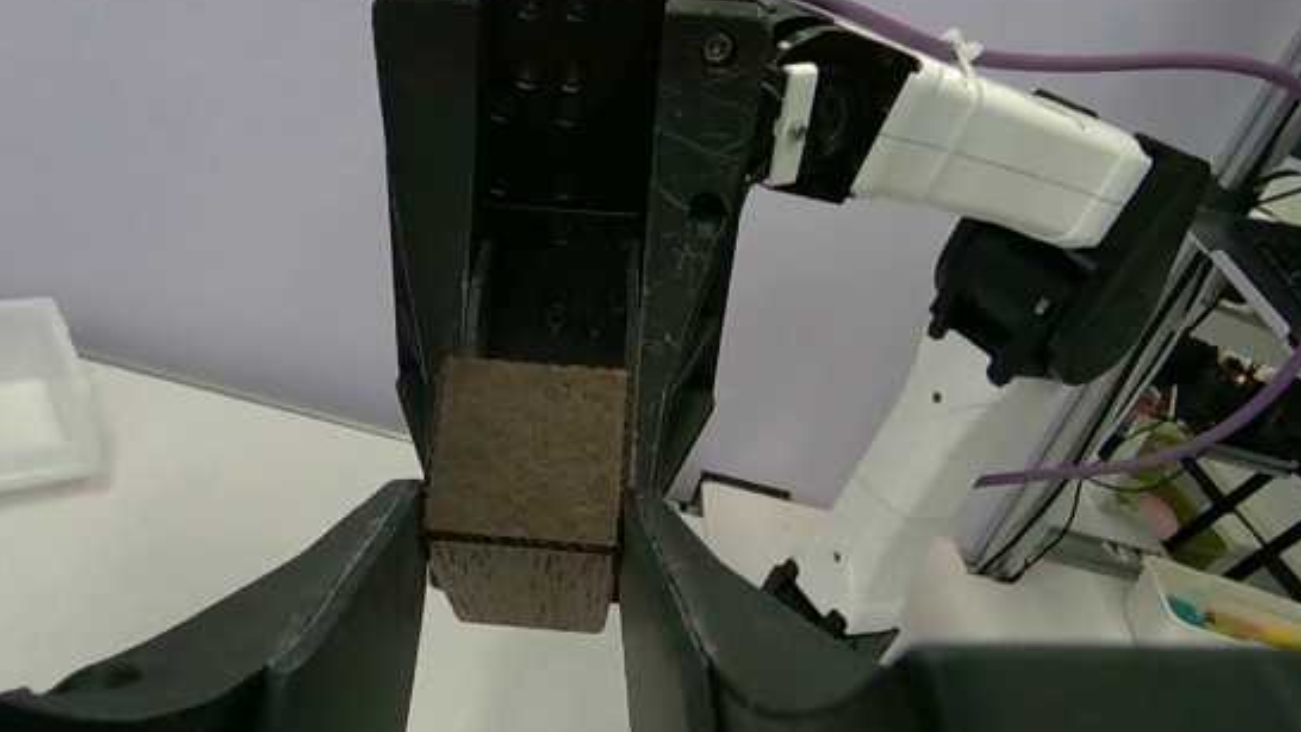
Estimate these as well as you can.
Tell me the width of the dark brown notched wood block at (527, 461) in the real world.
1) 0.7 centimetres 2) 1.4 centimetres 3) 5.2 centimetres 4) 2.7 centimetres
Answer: 4) 2.7 centimetres
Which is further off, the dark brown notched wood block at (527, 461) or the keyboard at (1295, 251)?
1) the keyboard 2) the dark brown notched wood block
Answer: 1) the keyboard
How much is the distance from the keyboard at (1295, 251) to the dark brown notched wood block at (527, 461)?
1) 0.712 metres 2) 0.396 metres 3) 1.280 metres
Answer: 1) 0.712 metres
